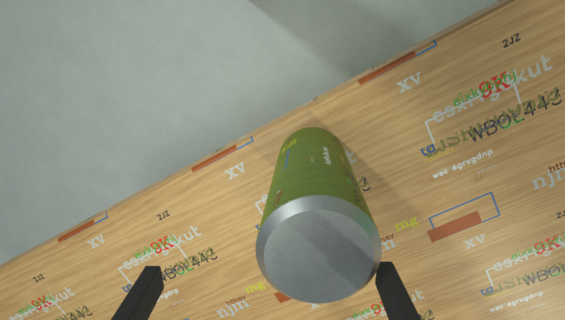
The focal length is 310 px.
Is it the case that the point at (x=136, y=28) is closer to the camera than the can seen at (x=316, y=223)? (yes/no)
No.
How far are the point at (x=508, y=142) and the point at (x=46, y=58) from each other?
41 inches.
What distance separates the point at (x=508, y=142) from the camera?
9 inches.
